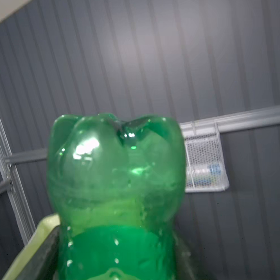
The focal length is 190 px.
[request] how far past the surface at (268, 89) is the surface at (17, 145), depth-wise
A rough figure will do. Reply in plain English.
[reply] Seen from the camera, the surface at (17, 145) lies further off than the surface at (268, 89) by about 28 cm.
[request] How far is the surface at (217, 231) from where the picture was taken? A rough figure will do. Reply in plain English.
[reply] From where the picture was taken, the surface at (217, 231) is about 59 cm away.
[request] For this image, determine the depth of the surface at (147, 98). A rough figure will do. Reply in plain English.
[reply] The distance between the lens and the surface at (147, 98) is 53 cm.
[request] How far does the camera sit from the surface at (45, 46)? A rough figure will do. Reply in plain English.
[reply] The camera is separated from the surface at (45, 46) by 57 cm.
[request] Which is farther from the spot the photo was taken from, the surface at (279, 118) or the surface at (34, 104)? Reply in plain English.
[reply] Of the surface at (279, 118) and the surface at (34, 104), the one with the larger depth is the surface at (34, 104).
